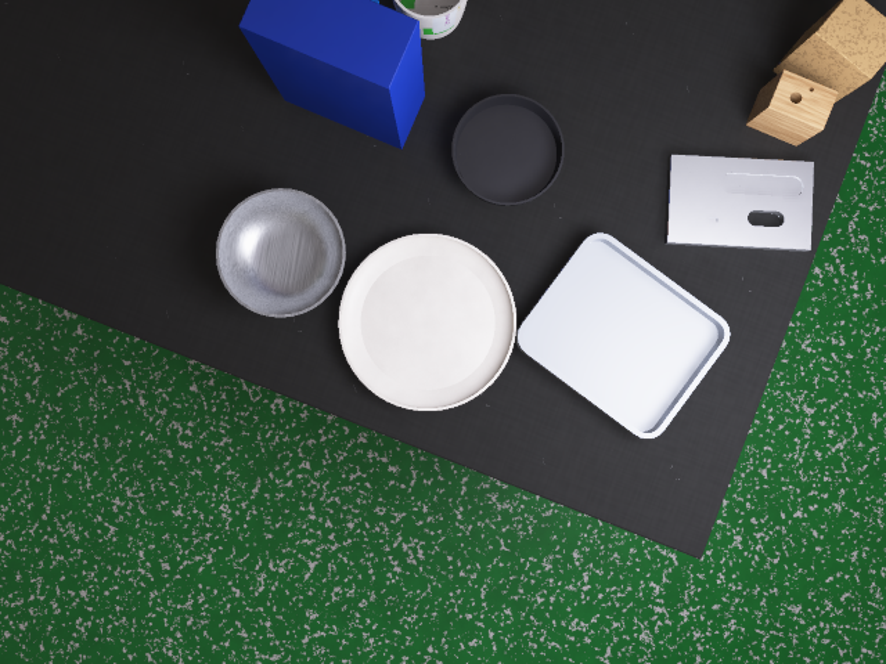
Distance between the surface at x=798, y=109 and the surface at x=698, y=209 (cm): 13.6
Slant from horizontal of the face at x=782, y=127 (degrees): 90
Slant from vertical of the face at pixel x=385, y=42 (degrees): 90
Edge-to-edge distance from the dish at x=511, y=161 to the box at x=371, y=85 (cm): 4.8
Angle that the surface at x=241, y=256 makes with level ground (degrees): 43
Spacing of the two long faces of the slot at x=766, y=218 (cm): 1.7
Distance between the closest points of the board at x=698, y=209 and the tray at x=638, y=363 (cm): 3.3
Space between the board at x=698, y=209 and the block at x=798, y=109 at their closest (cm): 1.9
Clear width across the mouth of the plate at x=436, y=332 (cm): 18.5
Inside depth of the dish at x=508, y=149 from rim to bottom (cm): 1.8
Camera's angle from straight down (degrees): 2
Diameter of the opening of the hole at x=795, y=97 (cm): 1.2
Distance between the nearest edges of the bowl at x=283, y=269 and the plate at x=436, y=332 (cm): 1.4
